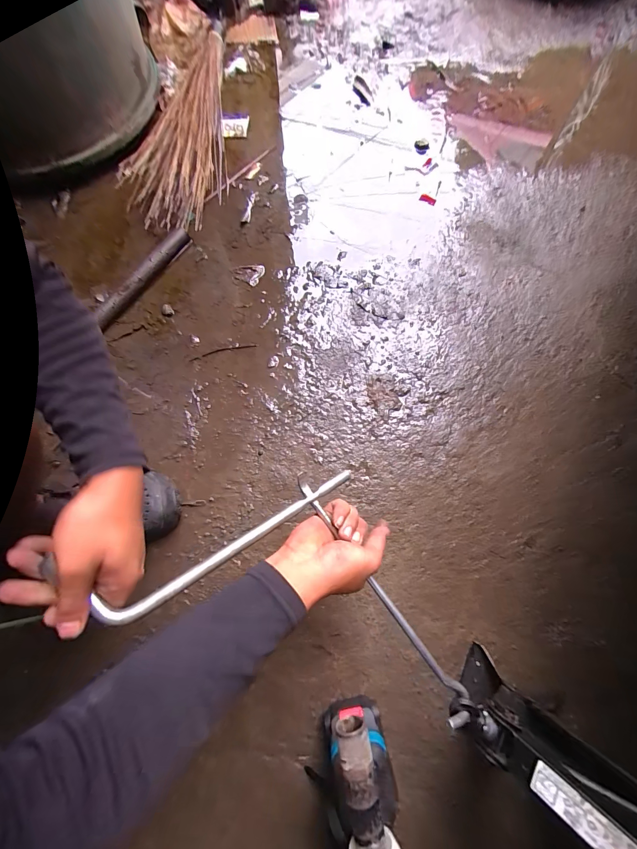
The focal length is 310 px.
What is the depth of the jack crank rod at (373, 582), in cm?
33.9
